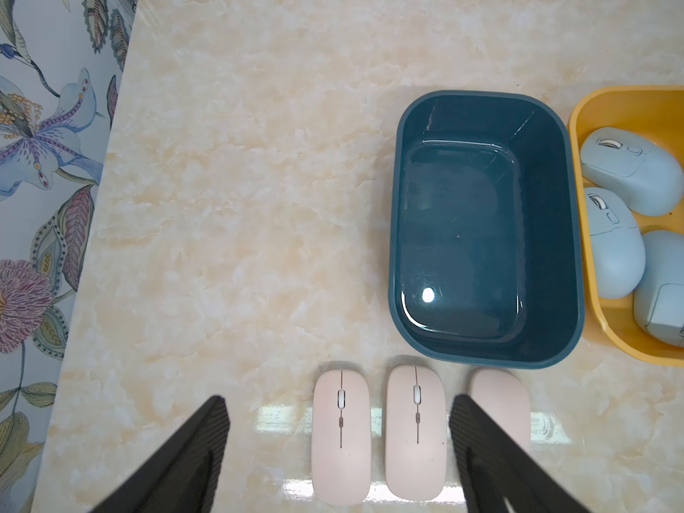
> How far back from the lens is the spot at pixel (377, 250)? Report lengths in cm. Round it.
33cm
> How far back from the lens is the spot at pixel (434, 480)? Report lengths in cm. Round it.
26cm
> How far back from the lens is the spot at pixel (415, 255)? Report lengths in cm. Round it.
32cm
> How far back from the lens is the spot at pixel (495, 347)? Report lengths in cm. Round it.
29cm
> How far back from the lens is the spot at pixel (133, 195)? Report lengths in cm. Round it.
35cm
